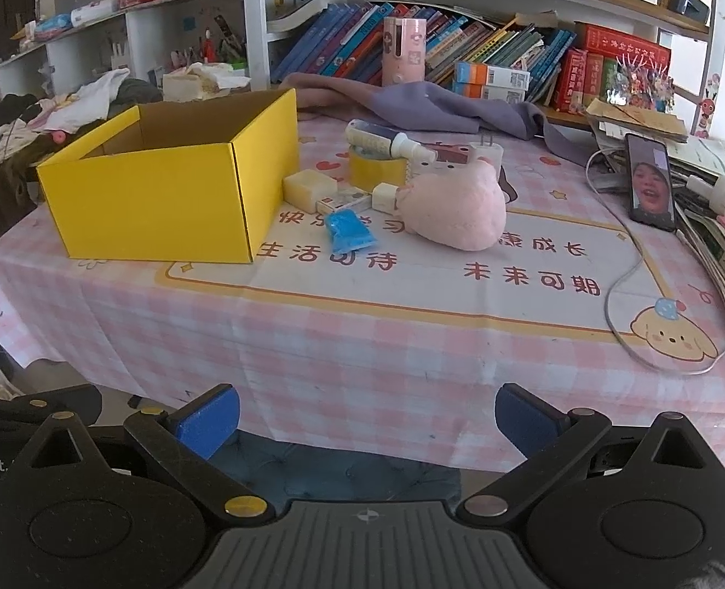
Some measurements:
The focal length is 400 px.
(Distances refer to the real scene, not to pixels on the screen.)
Distance (the point at column 592, row 395, the point at column 660, row 26):
0.85 m.
the point at column 157, row 114 camera range:
0.48 m.
Euclidean distance the point at column 157, row 114 to the point at column 300, row 308:
0.38 m.
camera depth of the point at column 276, row 246:
0.39 m.
estimated 3D distance, the point at column 179, row 538 to the point at column 276, row 246:
0.36 m.
distance camera to the point at column 300, row 308:
0.33 m.
nearest to cam (the point at column 179, row 538|the point at column 592, row 395):
The point at column 179, row 538.
